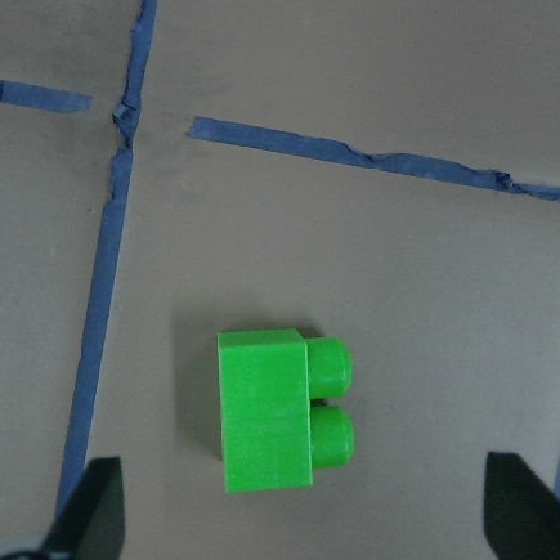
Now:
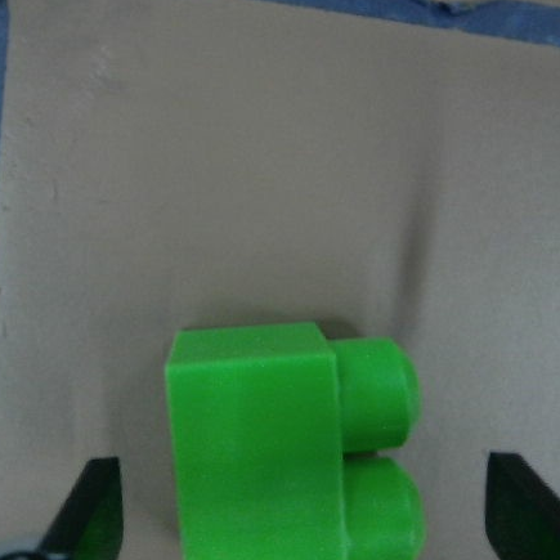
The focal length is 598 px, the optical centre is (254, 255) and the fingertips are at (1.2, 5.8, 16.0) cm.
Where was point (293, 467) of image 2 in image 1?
[283, 405]
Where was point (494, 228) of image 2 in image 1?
[398, 277]
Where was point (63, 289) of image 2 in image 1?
[154, 307]
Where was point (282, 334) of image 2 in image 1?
[277, 334]
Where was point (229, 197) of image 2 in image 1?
[249, 257]
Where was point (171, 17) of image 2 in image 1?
[221, 159]
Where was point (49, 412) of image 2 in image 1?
[143, 378]
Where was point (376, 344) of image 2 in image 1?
[329, 340]
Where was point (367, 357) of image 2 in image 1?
[324, 347]
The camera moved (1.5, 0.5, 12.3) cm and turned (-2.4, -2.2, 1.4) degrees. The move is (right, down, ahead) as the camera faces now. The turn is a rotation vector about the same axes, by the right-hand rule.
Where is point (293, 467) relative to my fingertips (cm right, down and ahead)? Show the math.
Match in image 1: (283, 405)
Lens distortion: small
Corrected for the turn = (283, 405) rotated by (2.4, 2.2, -1.4) degrees = (309, 378)
Parallax in y = 378 - 467 = -89 px
Pixels from centre = 378 - 255 = 123 px
Depth = (focal length · move down - pixels from centre · move ahead) / parallax = (598 · 0.5 - 123 · 12.3) / (-89) = (299 - 1512.9) / (-89) = -1213.9 / (-89) = 13.6 cm
Right of the camera = (x - centre x) · depth / focal length = (293 - 254) · 13.6 / 598 = 0.9 cm
Down from the camera = (y - centre y) · depth / focal length = (467 - 255) · 13.6 / 598 = 4.8 cm
From the fingertips = (right, down, depth) - fingertips = (0.9, 4.8, 13.6) - (1.2, 5.8, 16.0) = (-0.3, -1.0, -2.4) cm
Would the fingertips close on that exact spot? maybe
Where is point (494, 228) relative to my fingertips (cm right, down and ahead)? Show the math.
Match in image 1: (398, 277)
Lens distortion: small
Corrected for the turn = (398, 277) rotated by (2.4, 2.2, -1.4) degrees = (423, 248)
Parallax in x = 423 - 494 = -71 px
Pixels from centre = 423 - 254 = 169 px
Depth = (focal length · move right - pixels from centre · move ahead) / parallax = (598 · 1.5 - 169 · 12.3) / (-71) = (897 - 2078.7) / (-71) = -1181.7 / (-71) = 16.6 cm
Right of the camera = (x - centre x) · depth / focal length = (494 - 254) · 16.6 / 598 = 6.7 cm
Down from the camera = (y - centre y) · depth / focal length = (228 - 255) · 16.6 / 598 = -0.7 cm
From the fingertips = (right, down, depth) - fingertips = (6.7, -0.7, 16.6) - (1.2, 5.8, 16.0) = (5.5, -6.5, 0.6) cm
Would the fingertips close on that exact spot? no
